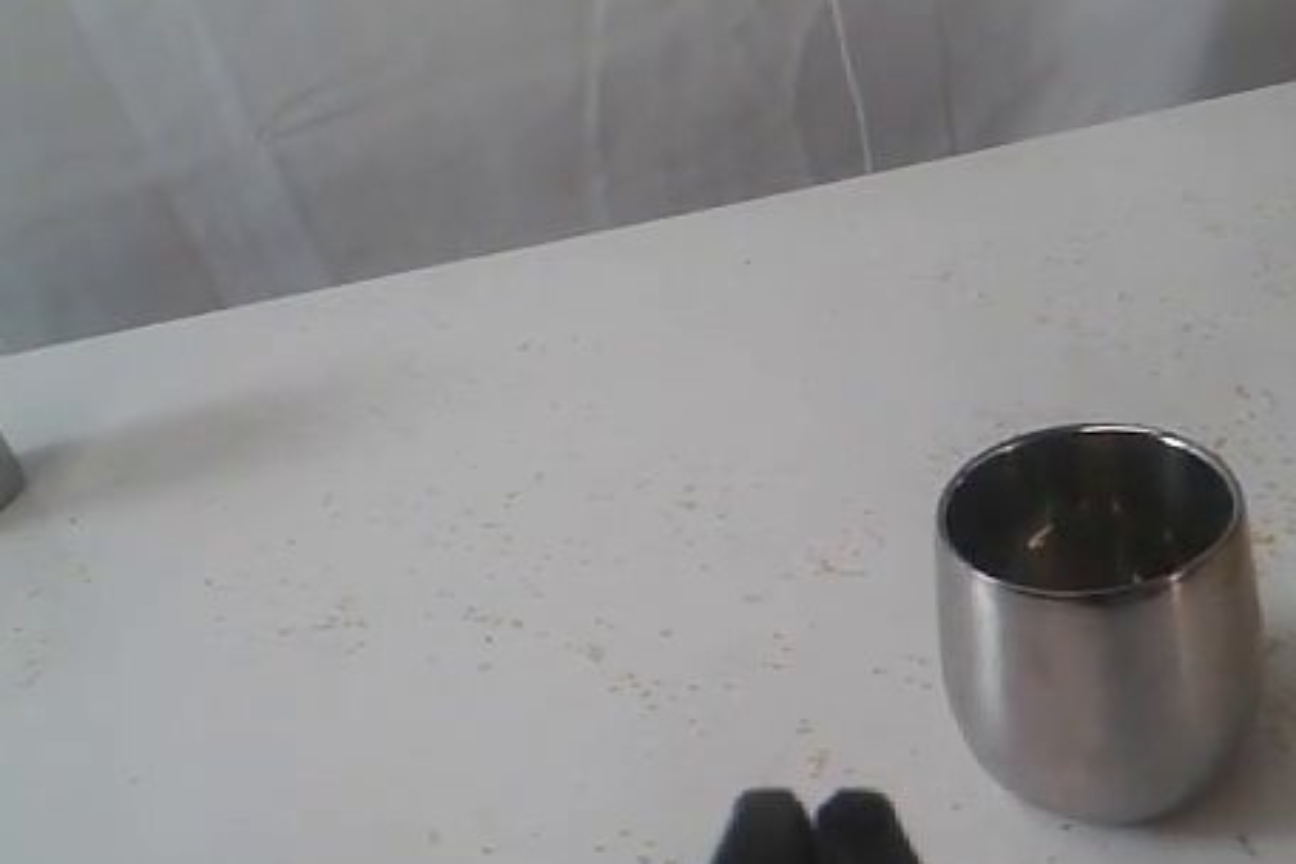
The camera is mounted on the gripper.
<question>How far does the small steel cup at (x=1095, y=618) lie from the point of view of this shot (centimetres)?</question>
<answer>around 28 cm</answer>
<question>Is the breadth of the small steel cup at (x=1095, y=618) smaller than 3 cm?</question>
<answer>no</answer>
